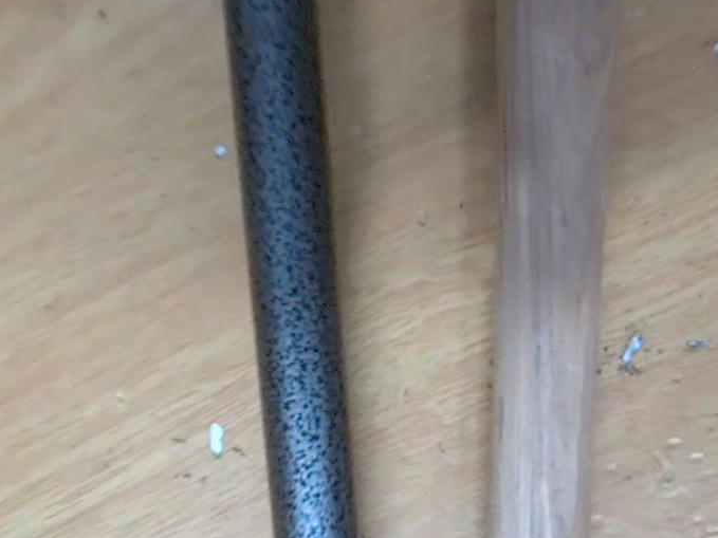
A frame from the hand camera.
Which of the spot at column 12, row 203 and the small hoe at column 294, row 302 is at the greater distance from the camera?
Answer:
spot at column 12, row 203
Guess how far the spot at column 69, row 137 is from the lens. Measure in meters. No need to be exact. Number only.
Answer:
0.20
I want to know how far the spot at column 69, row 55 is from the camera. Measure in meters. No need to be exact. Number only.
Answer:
0.20
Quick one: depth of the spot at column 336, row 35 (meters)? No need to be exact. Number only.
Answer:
0.19
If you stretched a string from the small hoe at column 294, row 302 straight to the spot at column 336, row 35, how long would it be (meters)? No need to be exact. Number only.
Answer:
0.07
